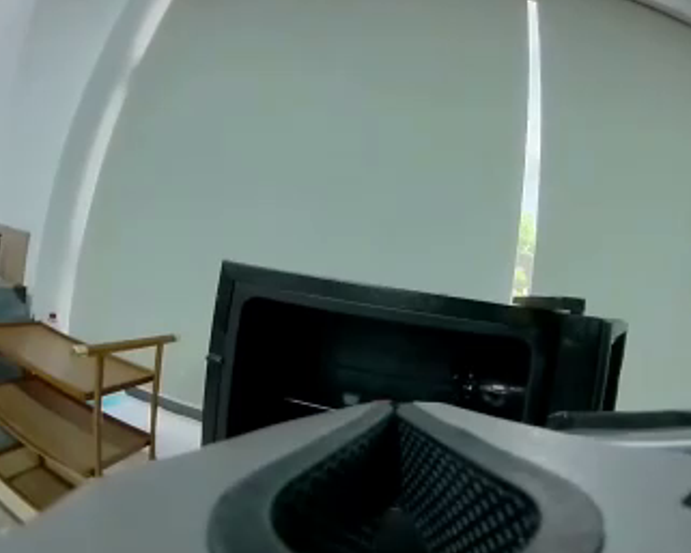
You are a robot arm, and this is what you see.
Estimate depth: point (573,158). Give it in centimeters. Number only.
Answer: 94.9
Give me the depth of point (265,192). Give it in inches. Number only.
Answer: 44.3
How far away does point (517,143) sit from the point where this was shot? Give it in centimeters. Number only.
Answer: 98.6
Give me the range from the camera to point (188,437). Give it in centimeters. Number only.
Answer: 110.1
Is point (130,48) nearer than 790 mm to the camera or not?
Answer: no
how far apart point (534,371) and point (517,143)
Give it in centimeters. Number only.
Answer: 99.2
